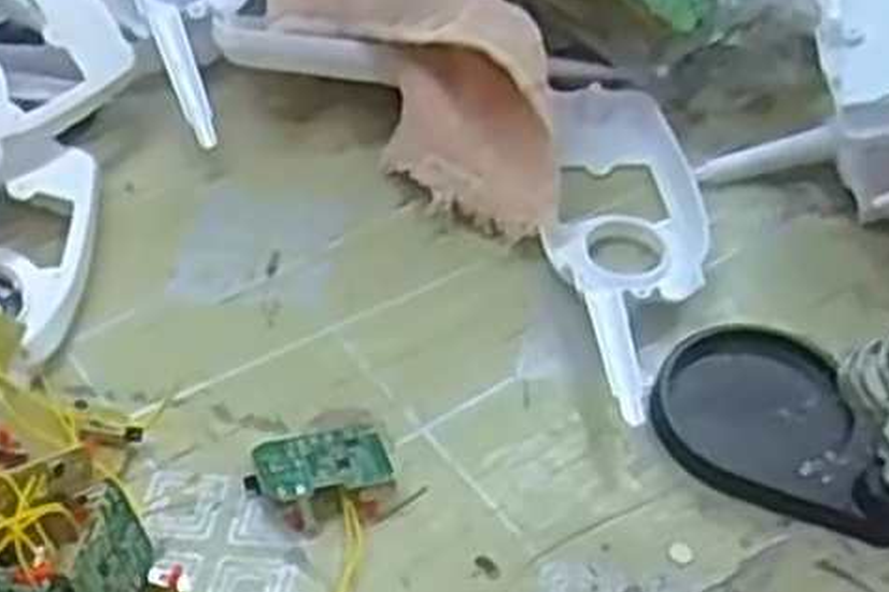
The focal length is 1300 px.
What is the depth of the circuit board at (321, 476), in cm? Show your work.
Edges: (249, 490), (393, 463)
Real span ≈ 4.7 cm
Span in the image = √((393 - 249)² + (490 - 463)²) = 147 px
Depth = focal length · real span / span in the image = 1300 · 4.7 / 147 = 41.6 cm
